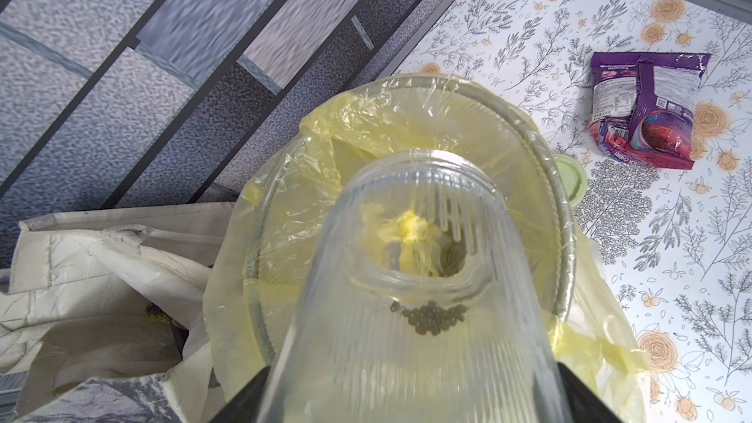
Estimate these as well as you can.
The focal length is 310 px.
Q1. Tell me which way, left or right, the TCP should go for the purple packet.
A1. right

Q2. In this picture, how far from the camera is the purple packet, in centimetres?
A2. approx. 38.4 centimetres

